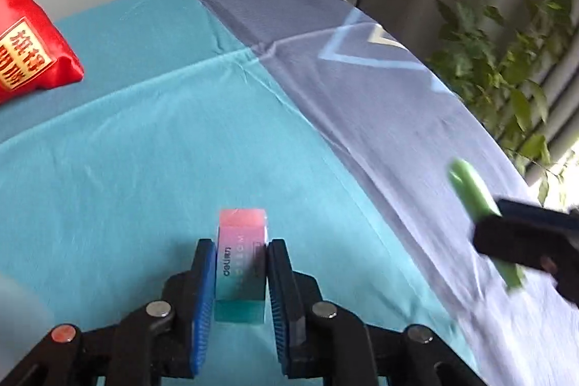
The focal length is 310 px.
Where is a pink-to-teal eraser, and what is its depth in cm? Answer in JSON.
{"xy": [241, 265], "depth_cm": 11.3}
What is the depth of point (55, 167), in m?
0.176
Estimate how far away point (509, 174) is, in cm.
18.6
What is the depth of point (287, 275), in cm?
9.3
